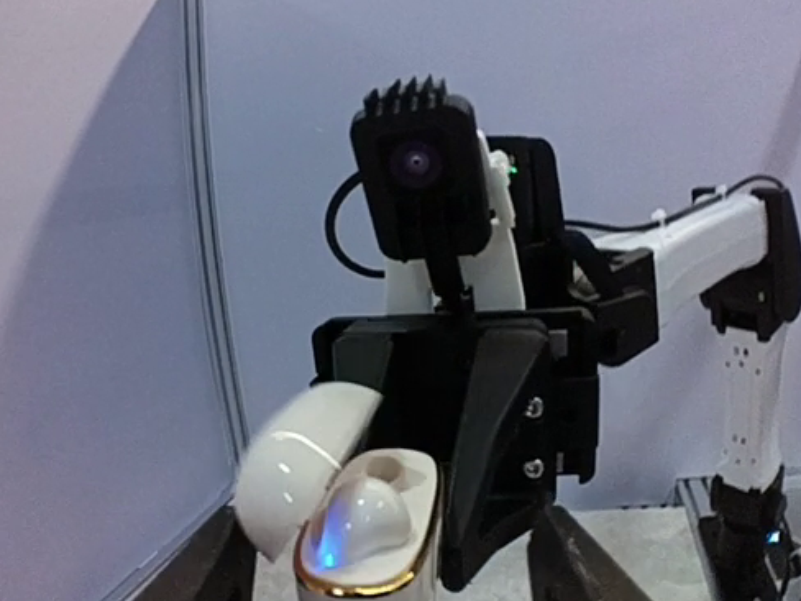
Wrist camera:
Direction to move the gripper sideways, toward the lid located at (292, 460): left.
Going from the white charging case located at (366, 518) to the lid located at (292, 460) in camera left/right, up/down and forward/back terms: 1.2 cm to the left, 0.8 cm up and 0.4 cm forward.
